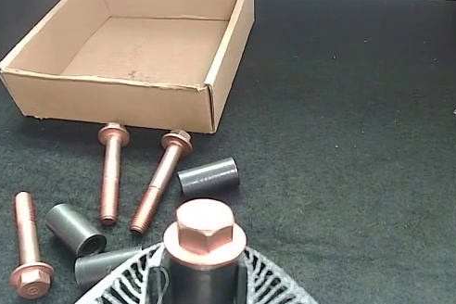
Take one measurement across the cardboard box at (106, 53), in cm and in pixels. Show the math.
True span ≈ 17.8 cm
Endpoints: (8, 53), (241, 55)
Span in pixels = √((241 − 8)² + (55 − 53)²) = 233 px
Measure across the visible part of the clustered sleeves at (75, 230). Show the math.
True span ≈ 1.8 cm
Endpoints: (63, 242), (87, 219)
Span in pixels = √((87 − 63)² + (242 − 219)²) = 33 px
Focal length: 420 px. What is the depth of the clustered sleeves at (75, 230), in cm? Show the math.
Depth = focal length × true span / span in pixels = 420 × 1.8 / 33 = 22.9 cm
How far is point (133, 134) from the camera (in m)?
0.309
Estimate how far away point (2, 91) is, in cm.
36.0
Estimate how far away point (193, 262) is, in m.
0.111
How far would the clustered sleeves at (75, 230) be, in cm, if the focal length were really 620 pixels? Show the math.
Depth = focal length × true span / span in pixels = 620 × 1.8 / 33 = 33.8 cm
